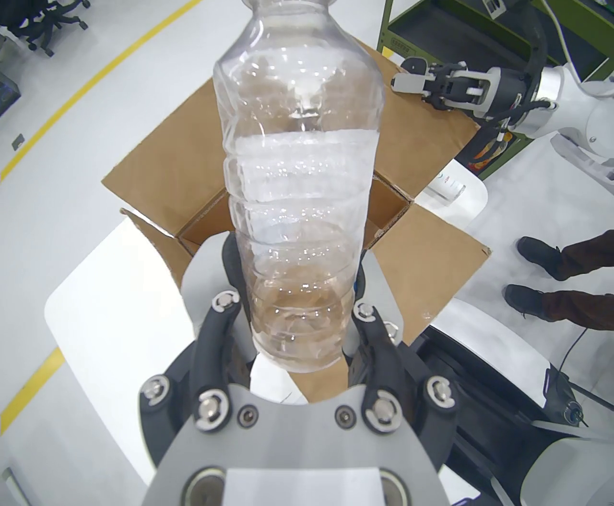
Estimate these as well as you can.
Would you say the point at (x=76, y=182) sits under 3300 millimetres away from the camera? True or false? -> True
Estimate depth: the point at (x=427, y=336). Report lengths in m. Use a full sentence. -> From where the picture was taken, the point at (x=427, y=336) is about 0.790 metres away.
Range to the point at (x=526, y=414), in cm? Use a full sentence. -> The distance from the camera to the point at (x=526, y=414) is 61.5 centimetres.
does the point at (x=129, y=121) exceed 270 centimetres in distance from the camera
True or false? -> False
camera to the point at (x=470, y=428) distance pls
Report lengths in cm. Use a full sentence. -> From the viewpoint of this photo, the point at (x=470, y=428) is 63.1 centimetres away.
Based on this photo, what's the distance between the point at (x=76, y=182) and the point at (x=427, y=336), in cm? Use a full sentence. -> The straight-line distance between the point at (x=76, y=182) and the point at (x=427, y=336) is 203.7 centimetres.
